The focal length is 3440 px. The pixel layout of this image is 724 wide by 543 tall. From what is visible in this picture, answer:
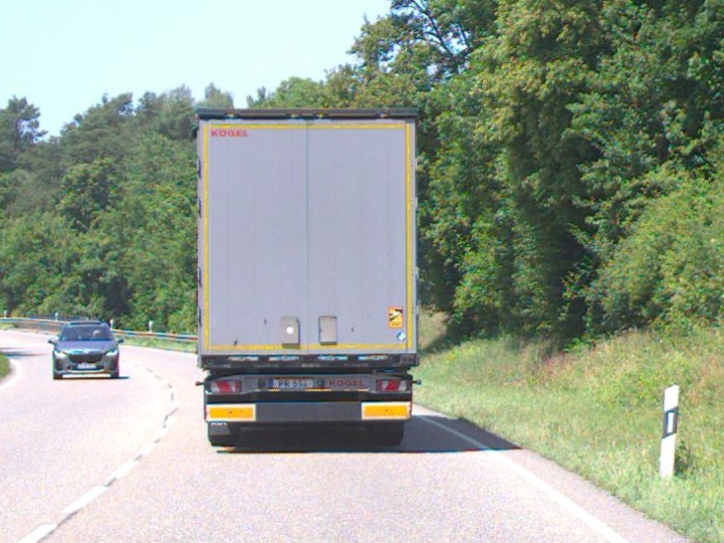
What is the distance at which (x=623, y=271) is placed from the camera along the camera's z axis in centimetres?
7987

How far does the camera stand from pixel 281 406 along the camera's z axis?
39014 millimetres

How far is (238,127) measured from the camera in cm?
3857

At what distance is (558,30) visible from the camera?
74.6 metres

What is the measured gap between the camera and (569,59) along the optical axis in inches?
2927

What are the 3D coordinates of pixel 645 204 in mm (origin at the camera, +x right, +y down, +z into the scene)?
(6041, -1421, 73230)

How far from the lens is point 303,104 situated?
3898 cm

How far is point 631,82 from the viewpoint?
72324 mm

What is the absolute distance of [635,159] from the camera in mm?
72857

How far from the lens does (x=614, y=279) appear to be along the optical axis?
3128 inches
